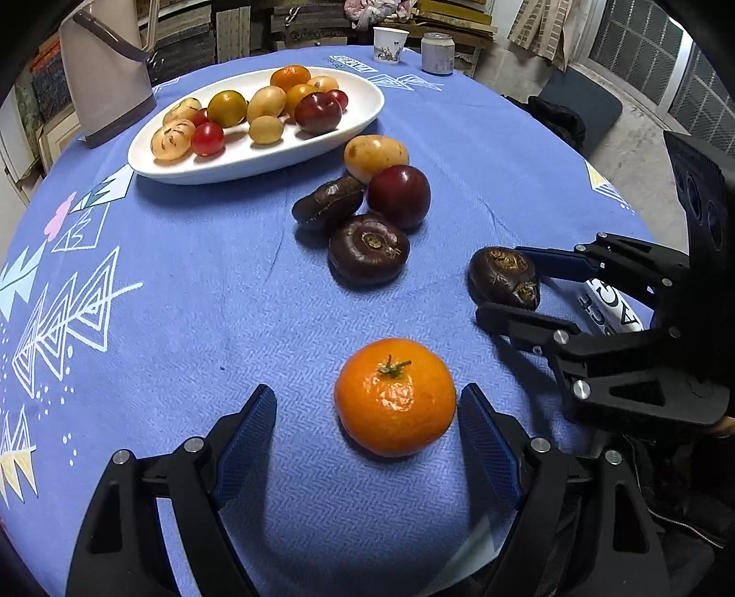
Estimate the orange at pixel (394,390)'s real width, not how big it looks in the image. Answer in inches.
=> 1.7 inches
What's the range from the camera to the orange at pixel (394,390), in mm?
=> 89 millimeters
